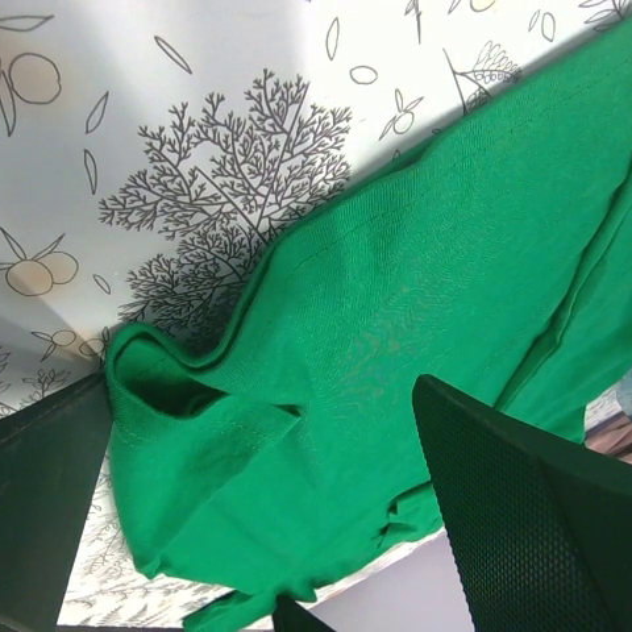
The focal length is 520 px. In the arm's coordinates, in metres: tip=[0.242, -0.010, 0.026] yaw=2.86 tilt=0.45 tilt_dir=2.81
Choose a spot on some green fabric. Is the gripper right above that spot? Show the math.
Green fabric: at (512, 262)
Going straight down, the gripper lands at: (248, 364)
Error right in the image ≈ 0.111 m
Error up in the image ≈ -0.010 m (measured parallel to the ground, though from here the point appears above the landing spot)
Image right, in the arm's axes = (cos(yaw), sin(yaw)) = (cos(2.86), sin(2.86)) = (-0.961, 0.278)
Image up, in the arm's axes = (-sin(yaw), cos(yaw)) = (-0.278, -0.961)
Move = error right * image right + error up * image up = 0.111 * (-0.961, 0.278) + (-0.010) * (-0.278, -0.961) = (-0.104, 0.040) m
Target = tip + move = (0.242, -0.010) + (-0.104, 0.040) = (0.138, 0.030) m
Distance to move = sqrt((-0.104)^2 + 0.040^2) = 0.111 m
Lined up (within 0.02 m)? 0.111 >= 0.02, so no
